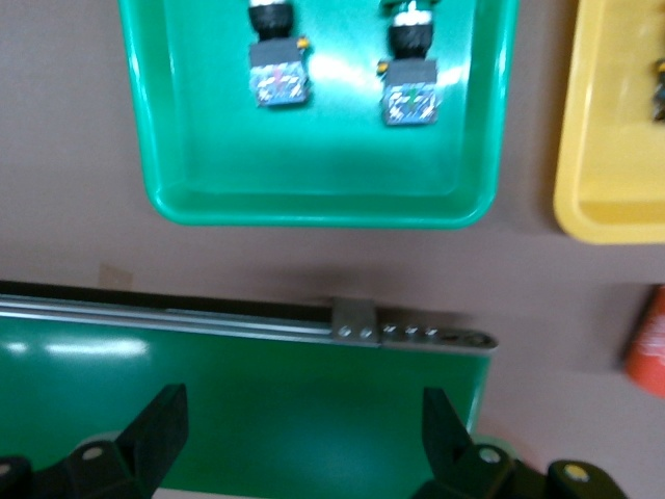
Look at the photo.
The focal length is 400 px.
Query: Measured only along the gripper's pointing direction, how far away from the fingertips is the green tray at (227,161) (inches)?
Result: Approx. 6.3 inches
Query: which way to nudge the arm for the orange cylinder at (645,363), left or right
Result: Right
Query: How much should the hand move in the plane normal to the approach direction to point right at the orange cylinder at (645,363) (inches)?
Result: 10.7 inches right, 2.1 inches down
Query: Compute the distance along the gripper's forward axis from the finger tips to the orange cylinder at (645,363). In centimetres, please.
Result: Approx. 16.0 centimetres
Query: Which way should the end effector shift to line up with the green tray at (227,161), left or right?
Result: Left
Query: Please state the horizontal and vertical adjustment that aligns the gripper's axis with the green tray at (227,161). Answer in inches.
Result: 2.8 inches left, 4.4 inches up
